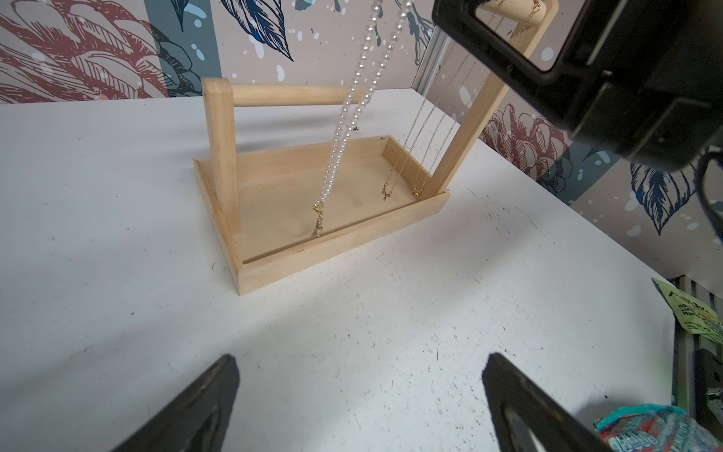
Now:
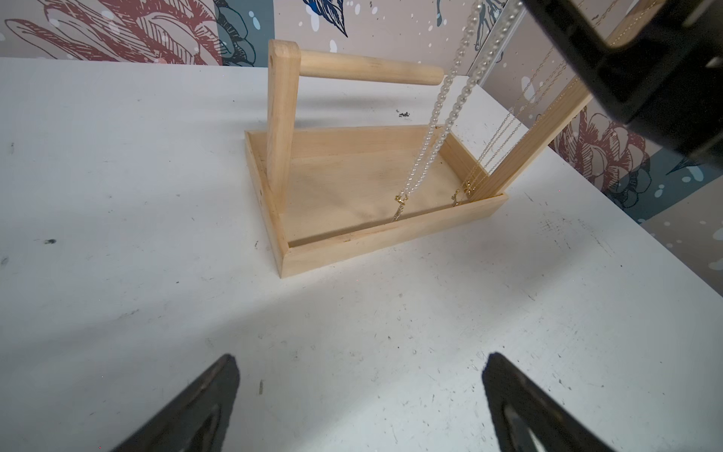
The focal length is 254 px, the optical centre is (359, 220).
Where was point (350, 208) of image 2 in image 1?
[305, 221]
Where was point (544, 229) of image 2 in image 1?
[487, 219]
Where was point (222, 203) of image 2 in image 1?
[175, 232]
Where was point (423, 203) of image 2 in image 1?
[375, 209]
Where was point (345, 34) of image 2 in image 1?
[290, 59]
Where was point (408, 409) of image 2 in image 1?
[370, 397]
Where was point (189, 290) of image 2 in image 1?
[145, 320]
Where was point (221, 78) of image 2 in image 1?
[167, 110]
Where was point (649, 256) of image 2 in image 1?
[577, 232]
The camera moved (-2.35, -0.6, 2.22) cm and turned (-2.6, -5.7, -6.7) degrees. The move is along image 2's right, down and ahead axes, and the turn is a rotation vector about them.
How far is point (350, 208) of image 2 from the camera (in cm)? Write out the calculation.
Same point in image 1: (305, 221)
Lens distortion: small
Corrected for the turn = (305, 221) rotated by (2.6, 5.7, 6.7) degrees = (332, 205)
Shift in x = 332 - 350 = -18 px
Pixels from centre = 332 - 359 = -27 px
Depth = (focal length · move right - pixels from centre · move ahead) / shift = (254 · (-2.35) - (-27) · 2.22) / (-18) = (-596.9 - (-59.94)) / (-18) = -536.96 / (-18) = 29.8 cm
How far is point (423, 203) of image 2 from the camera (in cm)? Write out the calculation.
Same point in image 1: (375, 209)
Lens distortion: small
Corrected for the turn = (375, 209) rotated by (2.6, 5.7, 6.7) degrees = (403, 201)
Shift in x = 403 - 423 = -20 px
Pixels from centre = 403 - 359 = 44 px
Depth = (focal length · move right - pixels from centre · move ahead) / shift = (254 · (-2.35) - 44 · 2.22) / (-20) = (-596.9 - 97.68) / (-20) = -694.58 / (-20) = 34.7 cm
